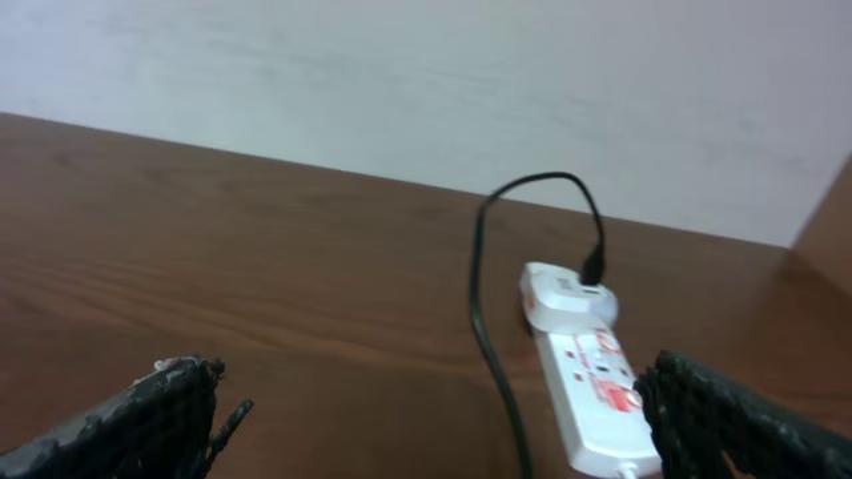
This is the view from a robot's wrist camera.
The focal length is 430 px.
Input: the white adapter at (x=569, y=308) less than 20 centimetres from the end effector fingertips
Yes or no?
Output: No.
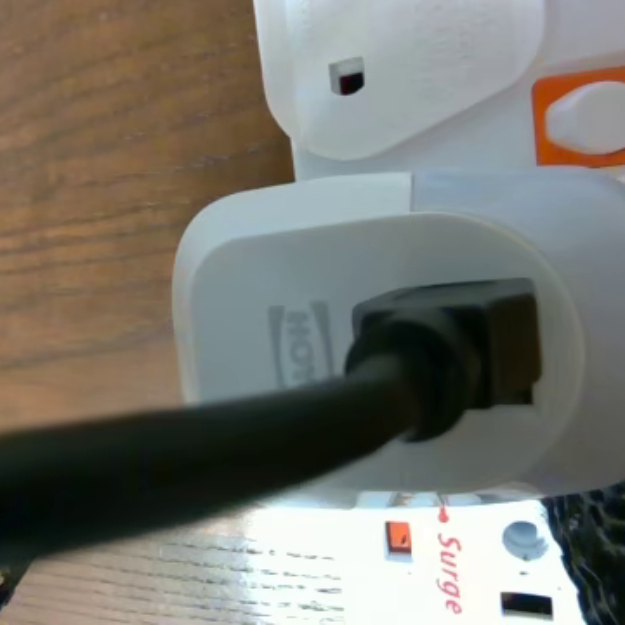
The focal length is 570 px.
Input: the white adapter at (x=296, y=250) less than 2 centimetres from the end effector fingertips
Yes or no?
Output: No.
